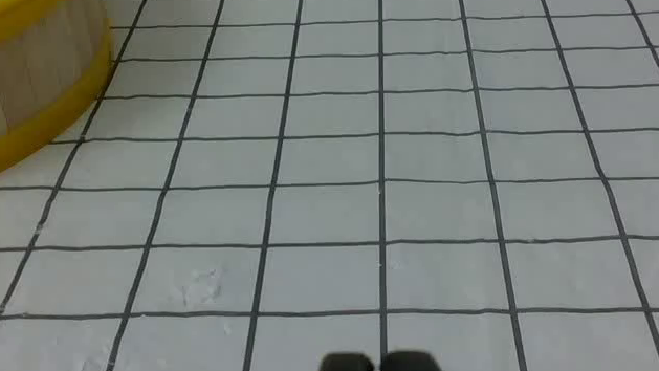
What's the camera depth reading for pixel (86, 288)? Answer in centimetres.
35.9 centimetres
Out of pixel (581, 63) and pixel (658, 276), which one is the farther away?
pixel (581, 63)
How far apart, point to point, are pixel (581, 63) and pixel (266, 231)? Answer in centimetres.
19.5 centimetres
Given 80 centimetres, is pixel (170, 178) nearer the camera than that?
yes
